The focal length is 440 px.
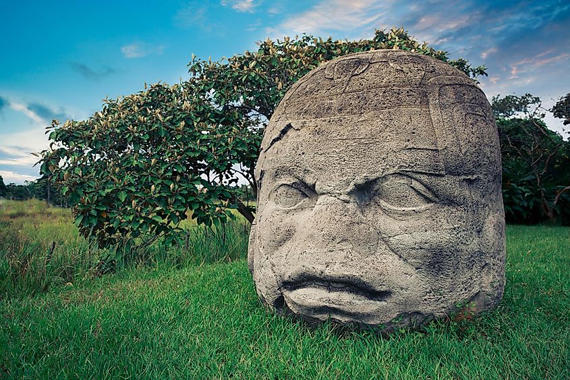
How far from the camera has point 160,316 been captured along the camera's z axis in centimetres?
358

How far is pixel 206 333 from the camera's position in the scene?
10.6 feet

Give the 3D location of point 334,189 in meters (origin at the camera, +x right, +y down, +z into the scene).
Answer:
(0.34, 0.00, 3.00)

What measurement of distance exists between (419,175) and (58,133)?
5.33 metres

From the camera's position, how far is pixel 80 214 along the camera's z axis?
5.69m

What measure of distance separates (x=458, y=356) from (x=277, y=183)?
168 centimetres

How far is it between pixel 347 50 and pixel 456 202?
4.40 metres

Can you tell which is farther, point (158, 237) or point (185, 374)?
point (158, 237)

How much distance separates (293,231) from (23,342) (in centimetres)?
207

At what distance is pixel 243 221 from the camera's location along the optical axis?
865 cm

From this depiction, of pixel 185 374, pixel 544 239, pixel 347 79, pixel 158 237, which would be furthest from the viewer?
pixel 544 239

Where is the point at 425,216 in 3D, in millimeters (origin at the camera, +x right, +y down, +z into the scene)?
(929, 174, 2918)

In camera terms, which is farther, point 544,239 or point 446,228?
point 544,239

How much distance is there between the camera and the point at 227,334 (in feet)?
10.5

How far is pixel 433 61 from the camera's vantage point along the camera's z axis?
3.33 m

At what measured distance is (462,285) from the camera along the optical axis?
3.01 m

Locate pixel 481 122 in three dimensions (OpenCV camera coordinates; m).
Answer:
(1.42, -0.49, 3.19)

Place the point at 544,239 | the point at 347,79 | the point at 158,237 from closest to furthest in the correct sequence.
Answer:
the point at 347,79 → the point at 158,237 → the point at 544,239

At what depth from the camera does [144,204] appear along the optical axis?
586 cm

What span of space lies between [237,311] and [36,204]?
8140 millimetres

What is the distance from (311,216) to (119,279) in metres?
3.25

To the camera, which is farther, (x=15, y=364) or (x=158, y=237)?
(x=158, y=237)

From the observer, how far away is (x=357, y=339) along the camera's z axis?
9.61 feet
